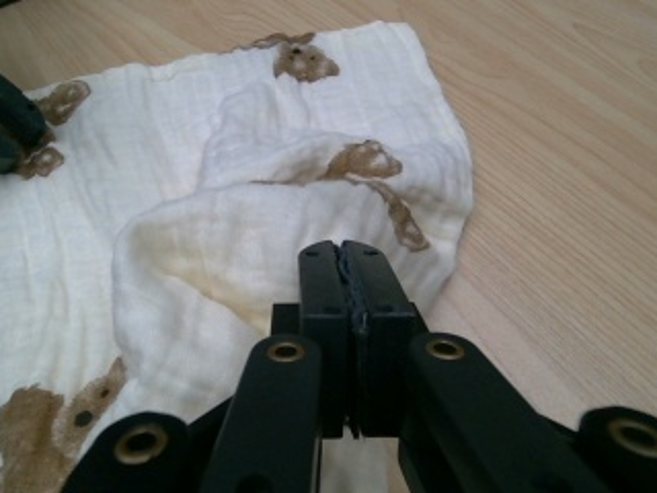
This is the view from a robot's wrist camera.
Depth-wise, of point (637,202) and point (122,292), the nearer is point (122,292).
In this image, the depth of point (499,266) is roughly 17.3 cm.
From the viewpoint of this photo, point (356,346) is 8.1 cm away.
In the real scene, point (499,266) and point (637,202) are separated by 6.6 cm, point to point.
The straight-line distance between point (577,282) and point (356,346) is 12.3 cm.
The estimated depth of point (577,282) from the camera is 16.9 cm.
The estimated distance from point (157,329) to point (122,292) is 2.1 cm.
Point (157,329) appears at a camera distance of 12.7 cm.
